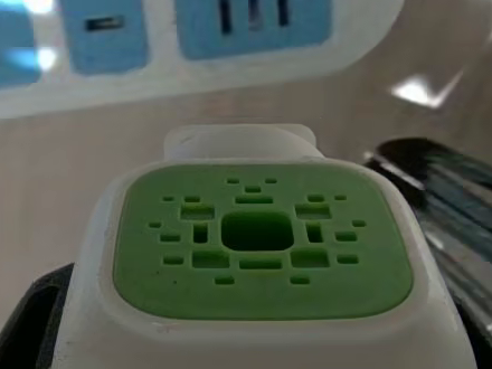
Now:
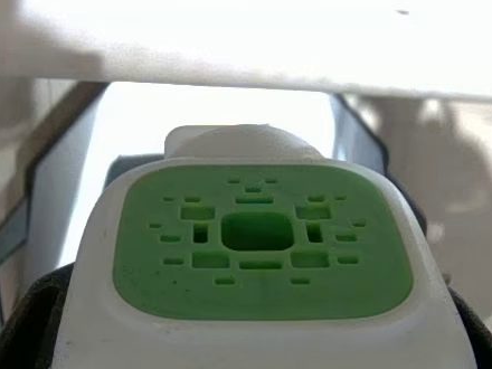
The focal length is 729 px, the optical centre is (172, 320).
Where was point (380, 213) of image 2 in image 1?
on the gripper
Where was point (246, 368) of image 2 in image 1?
moved
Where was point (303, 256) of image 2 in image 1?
on the gripper
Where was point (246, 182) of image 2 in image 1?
on the gripper
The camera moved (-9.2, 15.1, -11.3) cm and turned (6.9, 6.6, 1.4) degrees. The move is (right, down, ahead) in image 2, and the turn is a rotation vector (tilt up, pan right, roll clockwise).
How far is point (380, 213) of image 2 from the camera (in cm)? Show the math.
Match in image 1: it moves with the camera, so can't triangulate
Estimated depth ≈ 9.7 cm
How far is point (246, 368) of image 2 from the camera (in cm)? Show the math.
Match in image 1: it moved, so can't triangulate
Estimated depth ≈ 8.0 cm
